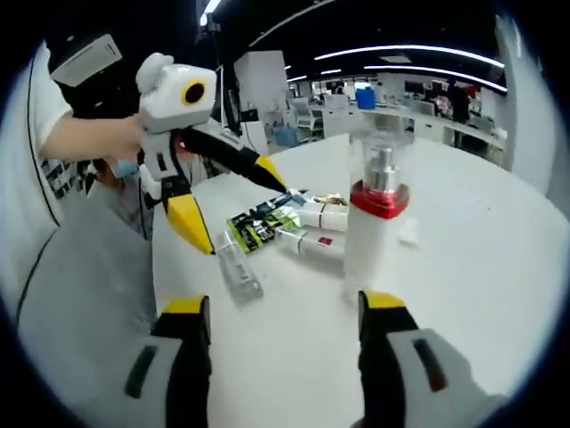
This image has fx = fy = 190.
Measure the straight-line distance from the surface at x=442, y=199 to the surface at x=375, y=255. Reply in plain English.
Answer:
The real-world distance between the surface at x=442, y=199 and the surface at x=375, y=255 is approximately 325 millimetres.
If you measured straight from the surface at x=363, y=109 to the surface at x=427, y=208 with a ruler, what would you get? Reply in plain English.
Answer:
The real-world distance between the surface at x=363, y=109 and the surface at x=427, y=208 is approximately 2718 millimetres.
Give the depth of the surface at x=427, y=208 relative to the camera. Reply in plain English.
Answer:
The surface at x=427, y=208 is at a depth of 278 millimetres.
Tell me the distance from the camera to the surface at x=442, y=199. Reply in plain English.
Answer:
The surface at x=442, y=199 is at a depth of 290 millimetres.
Taking the surface at x=337, y=267 as the reference, how far behind it is the surface at x=363, y=109 in depth? Reply in plain English.
Answer:
Compared with the surface at x=337, y=267, the surface at x=363, y=109 is farther from the lens by 2086 millimetres.
Find the real distance, not the image one, between the surface at x=378, y=307 and the surface at x=337, y=267. Reply in plain English.
Answer:
Between the surface at x=378, y=307 and the surface at x=337, y=267, the distance is 142 millimetres.
Distance of the surface at x=375, y=255 from the lens? Reply in plain English.
Answer:
Along the camera's viewing axis, the surface at x=375, y=255 is 121 millimetres out.
